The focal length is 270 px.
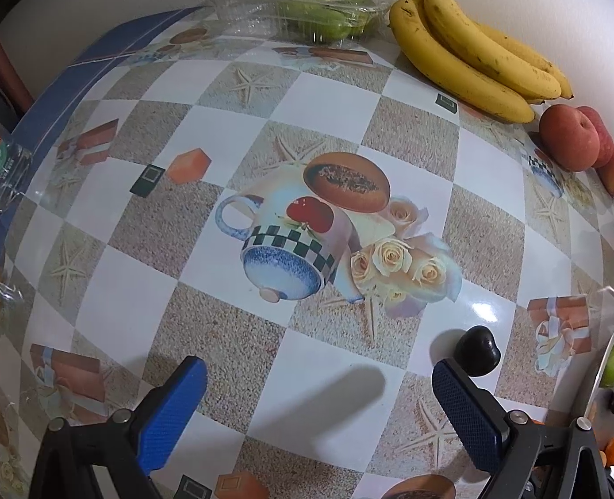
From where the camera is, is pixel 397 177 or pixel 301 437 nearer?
pixel 301 437

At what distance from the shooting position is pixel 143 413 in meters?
0.062

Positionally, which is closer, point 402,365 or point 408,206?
point 402,365

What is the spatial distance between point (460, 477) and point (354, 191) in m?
0.189

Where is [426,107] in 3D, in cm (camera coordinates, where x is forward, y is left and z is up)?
(18.2, -9.4, 11.7)

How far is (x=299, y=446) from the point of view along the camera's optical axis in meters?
0.110

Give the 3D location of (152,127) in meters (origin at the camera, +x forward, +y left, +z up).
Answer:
(0.175, 0.122, 0.100)

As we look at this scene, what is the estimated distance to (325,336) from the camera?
0.130 metres

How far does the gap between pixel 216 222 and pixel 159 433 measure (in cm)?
11.4

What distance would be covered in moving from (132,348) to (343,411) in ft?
0.398

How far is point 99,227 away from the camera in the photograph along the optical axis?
149 mm

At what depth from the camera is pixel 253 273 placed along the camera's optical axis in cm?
14.0

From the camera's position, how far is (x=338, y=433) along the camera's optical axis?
0.370ft

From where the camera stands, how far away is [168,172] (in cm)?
16.2

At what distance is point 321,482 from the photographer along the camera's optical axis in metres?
0.103

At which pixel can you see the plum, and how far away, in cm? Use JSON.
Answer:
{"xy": [477, 349], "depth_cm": 11.0}

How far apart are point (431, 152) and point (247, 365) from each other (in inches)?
6.91

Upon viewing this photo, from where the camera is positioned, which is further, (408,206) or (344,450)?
(408,206)
